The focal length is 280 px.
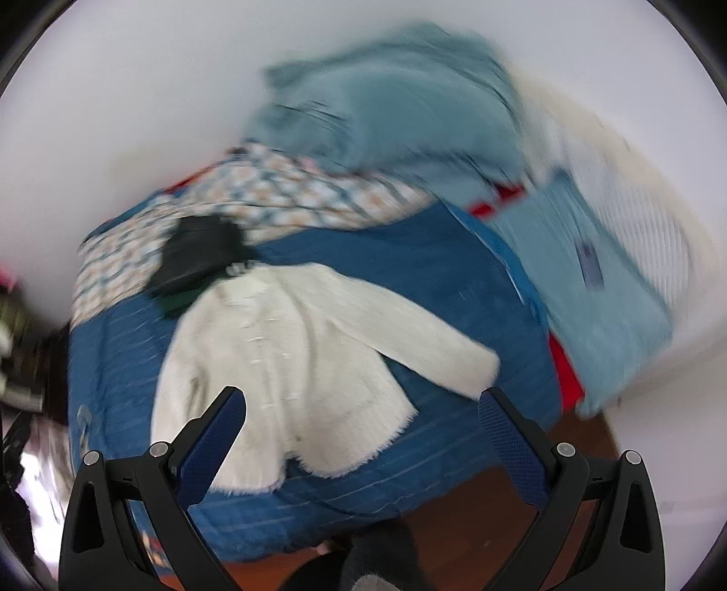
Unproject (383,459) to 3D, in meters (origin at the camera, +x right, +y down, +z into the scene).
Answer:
(0.043, 0.312, 0.520)

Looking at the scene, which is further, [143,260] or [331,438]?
[143,260]

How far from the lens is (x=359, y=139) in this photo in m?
0.681

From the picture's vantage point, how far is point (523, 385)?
575 millimetres

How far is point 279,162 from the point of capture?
2.859 ft

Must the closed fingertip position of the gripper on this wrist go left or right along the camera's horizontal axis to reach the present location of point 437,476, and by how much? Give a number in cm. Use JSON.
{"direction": "right", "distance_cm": 15.8}

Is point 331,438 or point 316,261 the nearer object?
point 331,438

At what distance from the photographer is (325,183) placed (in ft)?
2.754

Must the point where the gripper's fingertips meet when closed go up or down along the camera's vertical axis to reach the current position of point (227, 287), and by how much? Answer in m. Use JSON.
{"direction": "up", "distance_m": 0.091}

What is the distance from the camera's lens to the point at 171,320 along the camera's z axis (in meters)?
0.686

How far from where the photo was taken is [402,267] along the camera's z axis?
0.746 meters

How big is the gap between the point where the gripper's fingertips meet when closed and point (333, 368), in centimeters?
50.1

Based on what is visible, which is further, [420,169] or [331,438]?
[420,169]

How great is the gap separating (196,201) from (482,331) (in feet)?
3.578

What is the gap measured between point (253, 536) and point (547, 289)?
96.0cm

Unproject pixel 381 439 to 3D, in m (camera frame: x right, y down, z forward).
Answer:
(0.039, 0.273, 0.540)

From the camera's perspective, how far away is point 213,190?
87.8cm

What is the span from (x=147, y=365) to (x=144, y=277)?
0.346 m

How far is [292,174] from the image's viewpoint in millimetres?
865

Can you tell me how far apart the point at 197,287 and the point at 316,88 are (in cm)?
72.4

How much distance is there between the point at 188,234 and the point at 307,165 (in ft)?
1.517

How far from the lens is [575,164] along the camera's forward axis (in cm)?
65.0

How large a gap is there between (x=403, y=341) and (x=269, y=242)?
48.9 centimetres

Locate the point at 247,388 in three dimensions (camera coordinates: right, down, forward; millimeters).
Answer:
(-267, 185, 591)

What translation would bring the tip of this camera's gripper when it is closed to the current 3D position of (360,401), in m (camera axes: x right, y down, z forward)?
(-0.006, 0.163, 0.451)
